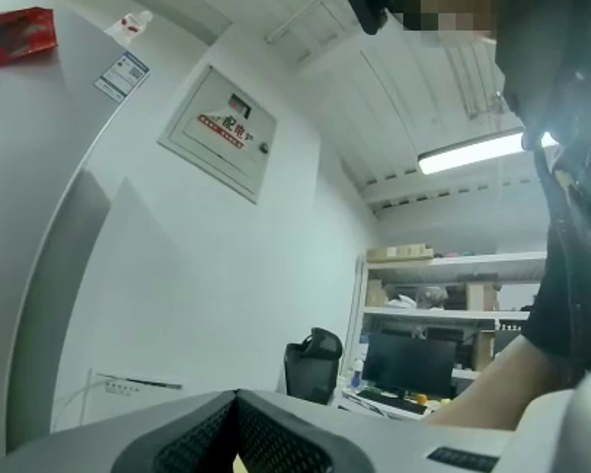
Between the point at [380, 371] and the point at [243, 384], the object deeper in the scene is the point at [380, 371].
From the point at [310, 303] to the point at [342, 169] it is 4.8 feet.
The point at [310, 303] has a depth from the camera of 5.1 feet.
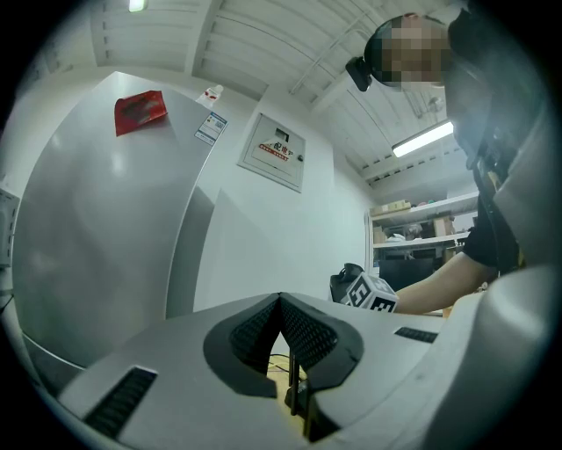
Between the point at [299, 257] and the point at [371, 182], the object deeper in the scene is the point at [371, 182].
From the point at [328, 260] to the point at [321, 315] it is 3.3 feet.
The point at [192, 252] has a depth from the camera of 1.8 feet.
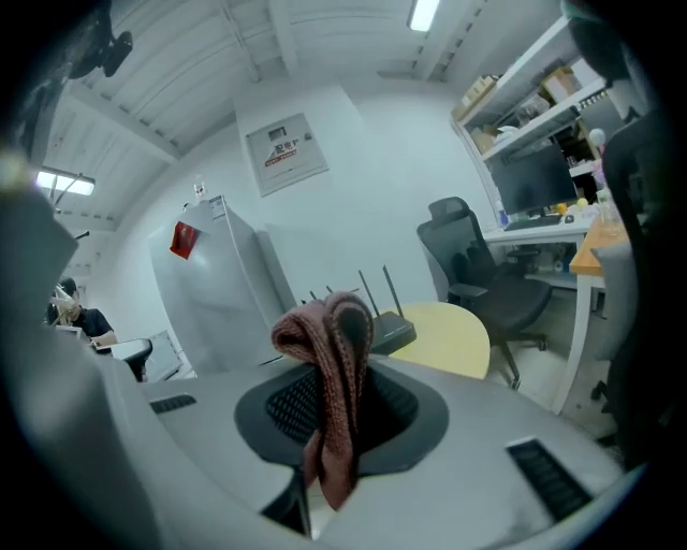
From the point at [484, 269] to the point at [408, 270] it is 1.9 feet.
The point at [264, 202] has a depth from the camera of 3.1 feet.
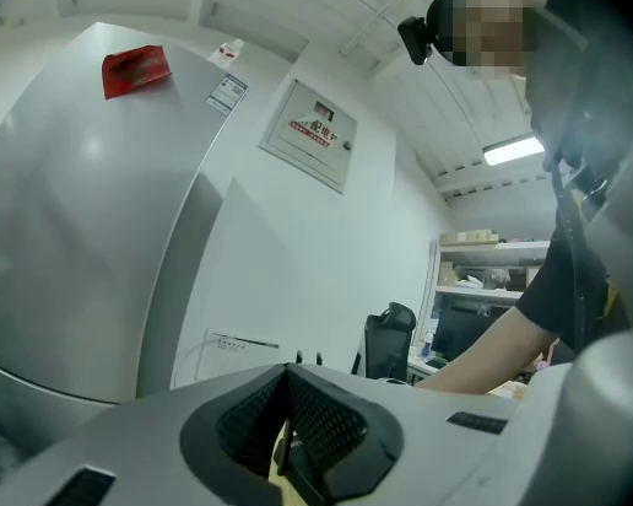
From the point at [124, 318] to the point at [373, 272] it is 3.5 feet.
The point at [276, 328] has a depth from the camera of 2.4 feet.
